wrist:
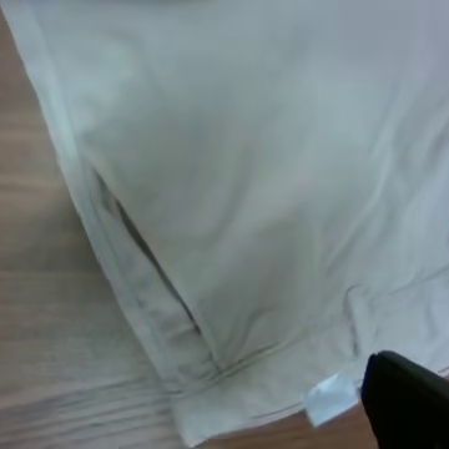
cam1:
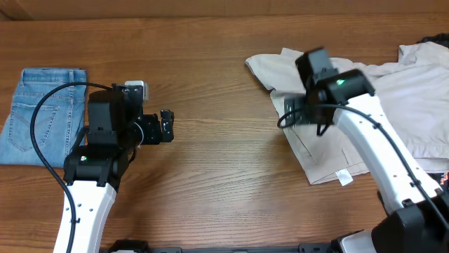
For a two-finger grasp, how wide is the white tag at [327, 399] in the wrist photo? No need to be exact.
roughly 38 millimetres
